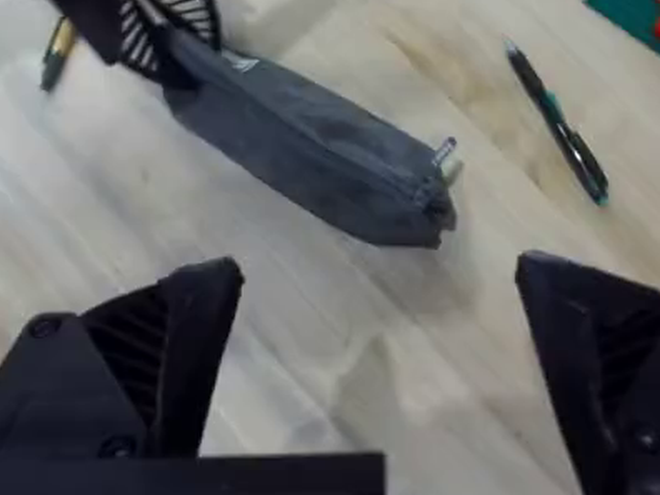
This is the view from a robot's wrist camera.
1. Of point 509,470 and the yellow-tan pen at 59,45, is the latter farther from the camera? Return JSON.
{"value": true}
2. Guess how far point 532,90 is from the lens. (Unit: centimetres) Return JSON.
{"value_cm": 44.3}
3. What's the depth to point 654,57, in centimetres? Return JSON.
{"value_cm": 43.9}
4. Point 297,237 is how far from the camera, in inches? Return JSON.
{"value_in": 18.0}
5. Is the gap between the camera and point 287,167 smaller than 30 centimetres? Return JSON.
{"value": false}
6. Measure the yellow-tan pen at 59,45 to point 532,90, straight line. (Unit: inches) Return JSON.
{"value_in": 14.7}
